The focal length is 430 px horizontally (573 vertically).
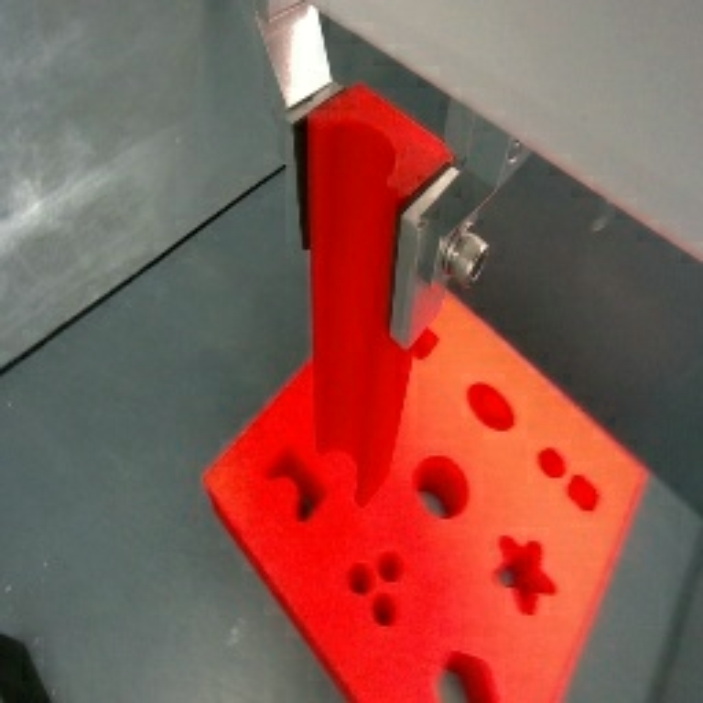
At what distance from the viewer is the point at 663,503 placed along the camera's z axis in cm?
36.0

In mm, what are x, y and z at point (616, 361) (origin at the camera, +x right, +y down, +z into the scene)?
(234, 6, 364)

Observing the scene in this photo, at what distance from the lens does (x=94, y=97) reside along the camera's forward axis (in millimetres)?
404

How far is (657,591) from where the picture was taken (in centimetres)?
32.7

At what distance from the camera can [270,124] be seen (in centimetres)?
50.6

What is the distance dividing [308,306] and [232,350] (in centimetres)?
8.3

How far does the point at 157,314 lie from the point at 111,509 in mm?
145

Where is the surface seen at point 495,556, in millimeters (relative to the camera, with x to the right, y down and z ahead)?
(100, 101, 281)

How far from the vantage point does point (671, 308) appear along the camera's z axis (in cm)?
32.6

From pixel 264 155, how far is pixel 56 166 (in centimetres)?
21.0

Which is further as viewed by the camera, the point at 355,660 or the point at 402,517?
the point at 402,517

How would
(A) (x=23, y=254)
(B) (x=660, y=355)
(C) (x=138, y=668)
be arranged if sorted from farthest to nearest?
(A) (x=23, y=254) → (B) (x=660, y=355) → (C) (x=138, y=668)

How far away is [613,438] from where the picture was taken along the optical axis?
1.263ft

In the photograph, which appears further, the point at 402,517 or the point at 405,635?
the point at 402,517

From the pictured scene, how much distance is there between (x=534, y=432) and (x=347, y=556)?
0.525ft

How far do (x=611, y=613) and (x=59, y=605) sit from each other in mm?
399

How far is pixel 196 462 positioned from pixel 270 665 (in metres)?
0.130

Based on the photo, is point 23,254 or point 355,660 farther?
point 23,254

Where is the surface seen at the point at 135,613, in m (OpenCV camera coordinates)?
(-0.145, 0.137, 0.296)

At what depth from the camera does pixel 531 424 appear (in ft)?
1.076

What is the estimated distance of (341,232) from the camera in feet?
0.468

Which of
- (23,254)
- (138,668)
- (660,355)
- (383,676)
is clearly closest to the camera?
(383,676)

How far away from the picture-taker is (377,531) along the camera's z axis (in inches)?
11.16
